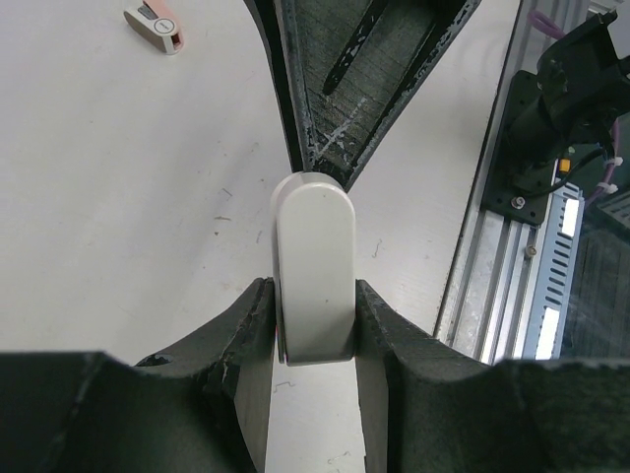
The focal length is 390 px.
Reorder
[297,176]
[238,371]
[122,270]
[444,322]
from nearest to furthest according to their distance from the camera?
[238,371]
[297,176]
[122,270]
[444,322]

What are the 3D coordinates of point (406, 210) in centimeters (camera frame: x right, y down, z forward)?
(9.6, -3.2, 40.9)

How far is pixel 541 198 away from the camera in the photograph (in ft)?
1.397

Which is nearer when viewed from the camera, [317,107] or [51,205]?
[317,107]

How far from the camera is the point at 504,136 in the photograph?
440mm

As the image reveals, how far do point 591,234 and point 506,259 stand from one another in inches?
4.43

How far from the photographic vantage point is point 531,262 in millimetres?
411

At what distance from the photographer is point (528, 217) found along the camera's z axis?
0.418 metres

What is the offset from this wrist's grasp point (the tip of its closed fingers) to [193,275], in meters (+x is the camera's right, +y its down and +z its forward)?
(-0.115, 0.015, 0.214)

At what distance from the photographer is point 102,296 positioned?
1.144ft

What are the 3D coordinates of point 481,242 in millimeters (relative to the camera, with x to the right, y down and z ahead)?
(178, 3, 411)

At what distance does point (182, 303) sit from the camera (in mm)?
355

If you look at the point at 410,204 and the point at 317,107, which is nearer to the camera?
the point at 317,107

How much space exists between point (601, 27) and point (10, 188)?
54.4cm

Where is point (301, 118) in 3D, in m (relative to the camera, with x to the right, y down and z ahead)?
(-0.004, -0.039, 0.125)

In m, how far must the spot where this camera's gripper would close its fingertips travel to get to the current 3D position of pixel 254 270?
0.230

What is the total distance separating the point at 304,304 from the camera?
11.4 centimetres

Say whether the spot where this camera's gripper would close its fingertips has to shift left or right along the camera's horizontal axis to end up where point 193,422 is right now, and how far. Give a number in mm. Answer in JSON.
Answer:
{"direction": "left", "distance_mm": 18}

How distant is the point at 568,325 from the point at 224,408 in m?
0.433

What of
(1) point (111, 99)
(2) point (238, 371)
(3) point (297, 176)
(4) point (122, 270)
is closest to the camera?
(2) point (238, 371)

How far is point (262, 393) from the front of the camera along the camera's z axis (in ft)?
0.364

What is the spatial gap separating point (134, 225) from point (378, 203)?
24.5 cm

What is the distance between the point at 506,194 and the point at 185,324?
360mm

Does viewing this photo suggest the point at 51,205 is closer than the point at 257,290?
No

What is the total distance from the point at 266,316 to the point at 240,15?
1.497 ft

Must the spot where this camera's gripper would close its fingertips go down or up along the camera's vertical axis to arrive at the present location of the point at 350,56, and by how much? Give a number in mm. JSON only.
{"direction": "up", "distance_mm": 77}

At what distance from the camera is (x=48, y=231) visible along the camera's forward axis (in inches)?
14.17
